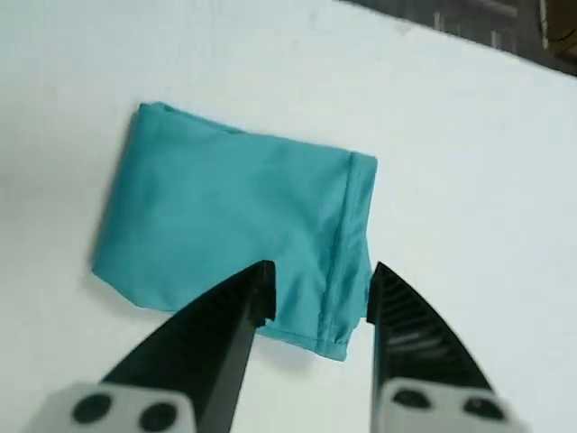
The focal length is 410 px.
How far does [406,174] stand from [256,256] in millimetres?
144

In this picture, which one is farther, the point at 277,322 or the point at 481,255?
the point at 481,255

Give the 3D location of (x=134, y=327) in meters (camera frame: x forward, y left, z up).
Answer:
(0.249, 0.099, -0.067)

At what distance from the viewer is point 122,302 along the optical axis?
24.9 cm

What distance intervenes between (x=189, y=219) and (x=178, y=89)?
9.5 cm

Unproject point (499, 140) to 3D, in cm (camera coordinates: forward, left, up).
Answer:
(36.0, -17.8, 6.7)

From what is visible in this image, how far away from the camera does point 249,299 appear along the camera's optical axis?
0.373 ft

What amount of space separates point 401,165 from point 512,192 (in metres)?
0.110

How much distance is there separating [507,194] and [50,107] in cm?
35.4

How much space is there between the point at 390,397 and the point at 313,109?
10.22 inches

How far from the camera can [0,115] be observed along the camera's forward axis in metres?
0.245

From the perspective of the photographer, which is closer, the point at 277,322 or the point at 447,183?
the point at 277,322

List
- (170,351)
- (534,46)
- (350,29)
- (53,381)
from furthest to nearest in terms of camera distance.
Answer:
(534,46)
(350,29)
(53,381)
(170,351)

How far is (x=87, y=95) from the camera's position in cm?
26.2

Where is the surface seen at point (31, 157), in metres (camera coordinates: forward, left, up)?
(0.246, 0.161, 0.036)

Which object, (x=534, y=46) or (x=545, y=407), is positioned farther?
(x=534, y=46)

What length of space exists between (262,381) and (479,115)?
282 mm

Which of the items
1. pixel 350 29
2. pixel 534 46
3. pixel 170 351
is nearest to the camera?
pixel 170 351

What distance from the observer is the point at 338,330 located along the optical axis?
0.843ft

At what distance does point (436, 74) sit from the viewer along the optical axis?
0.349 metres

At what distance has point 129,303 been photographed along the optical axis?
250mm

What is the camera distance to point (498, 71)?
1.216 feet

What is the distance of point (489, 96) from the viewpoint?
363mm
